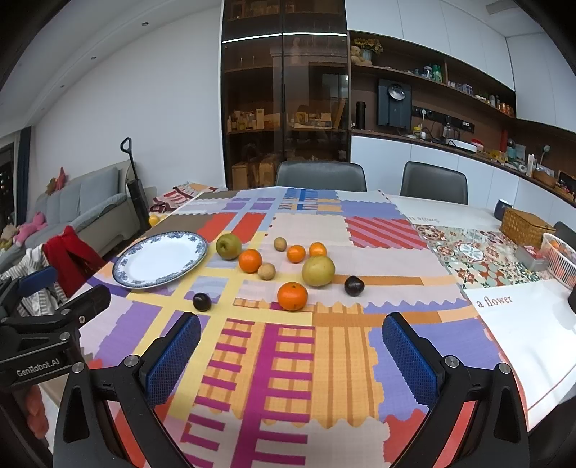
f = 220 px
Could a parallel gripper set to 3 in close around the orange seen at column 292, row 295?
yes
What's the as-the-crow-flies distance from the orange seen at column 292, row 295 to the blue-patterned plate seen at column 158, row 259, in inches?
12 in
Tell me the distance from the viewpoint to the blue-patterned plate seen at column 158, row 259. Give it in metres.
0.41 m
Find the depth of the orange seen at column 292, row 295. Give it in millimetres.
286 mm
